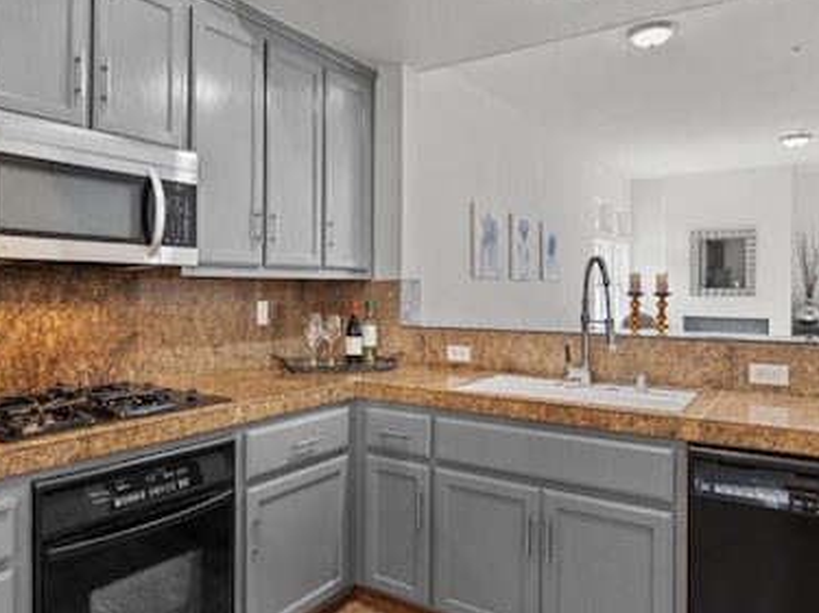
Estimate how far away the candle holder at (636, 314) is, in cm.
312.0
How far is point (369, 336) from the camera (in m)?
3.256
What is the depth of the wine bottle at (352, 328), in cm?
317.0
